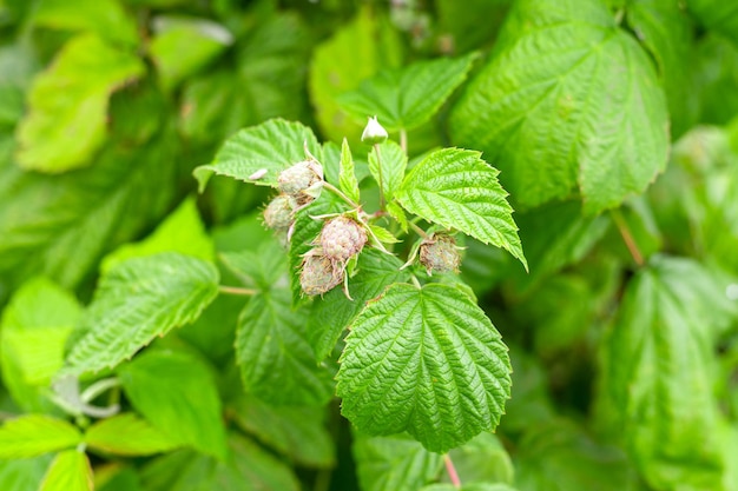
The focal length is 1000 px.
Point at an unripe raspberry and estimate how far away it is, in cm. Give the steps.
Pixel: (342, 238)
Opposite edges: (321, 246), (364, 230)
Apparent size = √((364 - 321)² + (246 - 230)²) = 46 px
Real size ≈ 1.2 cm
Depth = focal length × real size / apparent size = 1000 × 1.2 / 46 = 26.1 cm
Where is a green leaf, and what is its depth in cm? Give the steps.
Pixel: (424, 367)
Opposite edges: (346, 346), (509, 389)
Apparent size = √((509 - 346)² + (389 - 346)²) = 169 px
Real size ≈ 4.6 cm
Depth = focal length × real size / apparent size = 1000 × 4.6 / 169 = 27.2 cm
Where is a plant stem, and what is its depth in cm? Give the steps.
Pixel: (380, 172)
Opposite edges: (377, 144), (383, 208)
Apparent size = √((383 - 377)² + (208 - 144)²) = 64 px
Real size ≈ 1.8 cm
Depth = focal length × real size / apparent size = 1000 × 1.8 / 64 = 28.1 cm
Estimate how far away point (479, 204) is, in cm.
26.7
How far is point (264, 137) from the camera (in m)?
0.297
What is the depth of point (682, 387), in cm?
39.3
